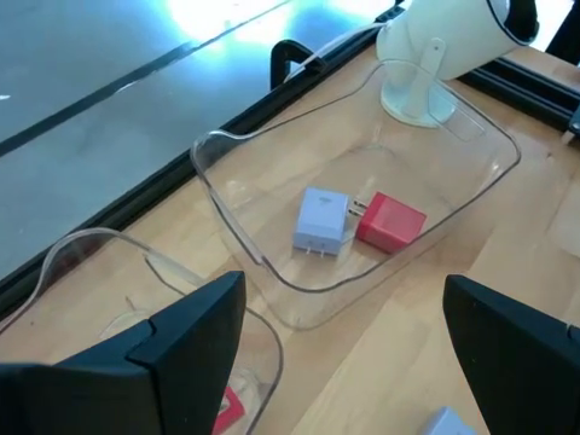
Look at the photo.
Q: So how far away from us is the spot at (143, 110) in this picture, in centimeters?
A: About 176.3 cm from the camera.
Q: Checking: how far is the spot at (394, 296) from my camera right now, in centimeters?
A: The depth is 36.3 cm.
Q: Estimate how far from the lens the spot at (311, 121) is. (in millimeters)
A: That's 495 mm.
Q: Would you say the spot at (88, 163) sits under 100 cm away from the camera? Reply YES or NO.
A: NO.
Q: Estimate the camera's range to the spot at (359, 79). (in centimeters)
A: It's roughly 54.6 cm from the lens.
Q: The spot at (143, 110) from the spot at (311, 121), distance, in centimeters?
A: My estimate is 147.9 cm.
